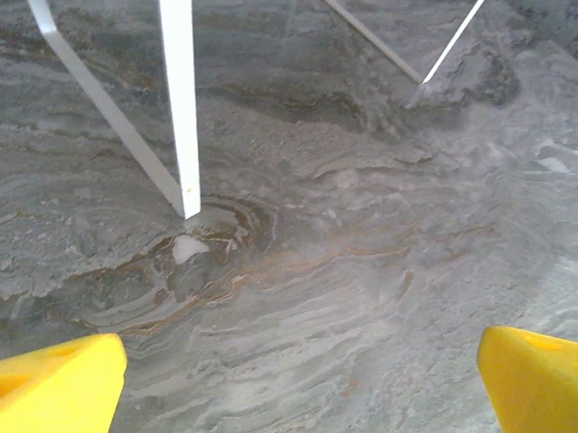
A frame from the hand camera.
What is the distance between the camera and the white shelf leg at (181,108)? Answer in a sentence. Measured from the camera, the white shelf leg at (181,108) is 152mm away.
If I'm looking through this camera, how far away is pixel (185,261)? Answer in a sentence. The camera sees pixel (185,261) at a depth of 218mm.
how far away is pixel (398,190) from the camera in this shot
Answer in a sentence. From the viewpoint of this photo, pixel (398,190) is 288mm away.
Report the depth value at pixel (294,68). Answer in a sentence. From the viewpoint of this photo, pixel (294,68) is 335mm away.
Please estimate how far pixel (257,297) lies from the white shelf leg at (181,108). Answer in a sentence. Pixel (257,297) and the white shelf leg at (181,108) sit about 119mm from each other.
